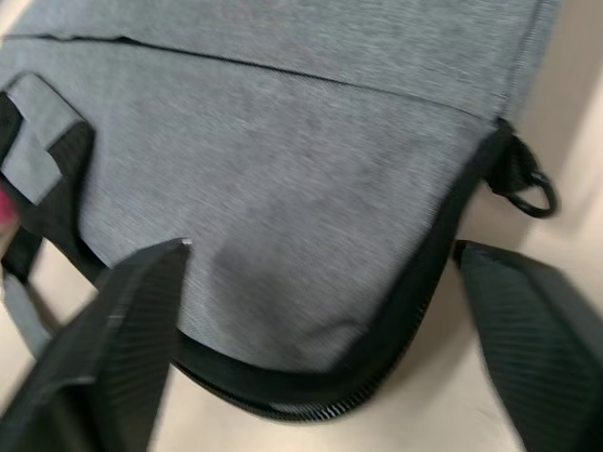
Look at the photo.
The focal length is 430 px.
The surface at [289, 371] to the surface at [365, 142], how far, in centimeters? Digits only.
5.8

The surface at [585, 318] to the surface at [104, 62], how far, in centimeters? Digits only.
19.2

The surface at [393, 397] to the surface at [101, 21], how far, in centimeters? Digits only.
20.4

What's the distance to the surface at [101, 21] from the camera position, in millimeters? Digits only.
195

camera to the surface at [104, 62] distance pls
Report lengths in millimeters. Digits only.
180

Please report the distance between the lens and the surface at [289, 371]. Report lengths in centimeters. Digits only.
10.1

